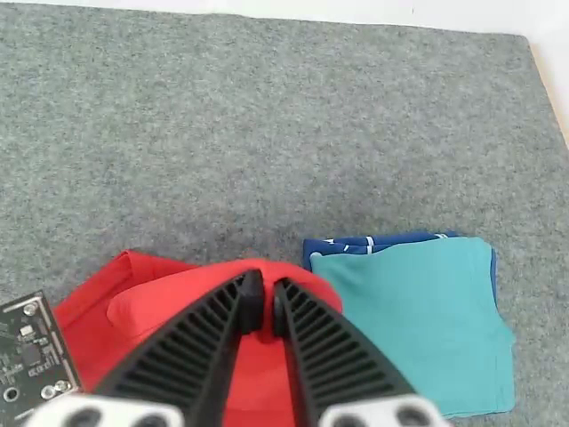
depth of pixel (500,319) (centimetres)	36.6
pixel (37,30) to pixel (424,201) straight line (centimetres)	43.2
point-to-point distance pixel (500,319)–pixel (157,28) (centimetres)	44.8
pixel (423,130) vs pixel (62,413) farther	pixel (423,130)
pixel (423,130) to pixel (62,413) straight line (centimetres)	42.7
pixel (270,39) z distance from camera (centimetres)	44.6
